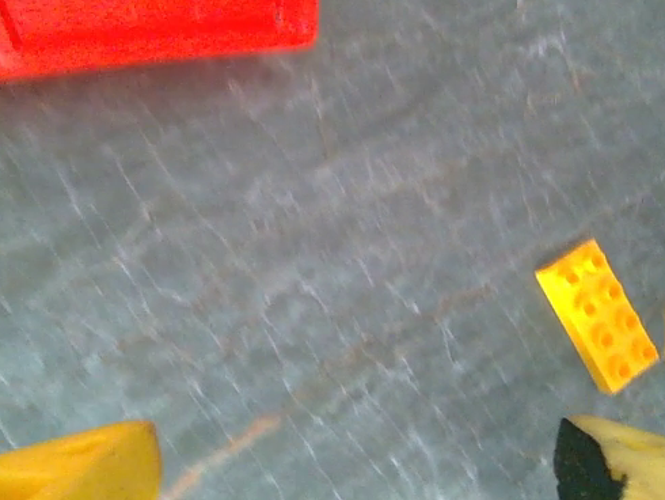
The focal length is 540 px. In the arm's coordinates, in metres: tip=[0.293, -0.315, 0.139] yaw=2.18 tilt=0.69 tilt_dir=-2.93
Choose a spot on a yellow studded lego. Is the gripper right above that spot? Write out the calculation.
Yellow studded lego: pixel (585, 294)
Spot straight below the gripper: (260, 389)
Error right in the picture ~ 0.146 m
Error up in the picture ~ 0.037 m
Picture right, in the arm's axes = (cos(yaw), sin(yaw)) = (cos(2.18), sin(2.18)) = (-0.572, 0.820)
Picture up, in the arm's axes = (-sin(yaw), cos(yaw)) = (-0.820, -0.572)
Move = error right * picture right + error up * picture up = 0.146 * (-0.572, 0.820) + 0.037 * (-0.820, -0.572) = (-0.114, 0.099) m
Goal = tip + move = (0.293, -0.315) + (-0.114, 0.099) = (0.179, -0.216) m
Length of the move = sqrt((-0.114)**2 + 0.099**2) = 0.151 m
Lined up (within 0.02 m)? 0.151 >= 0.02, so no
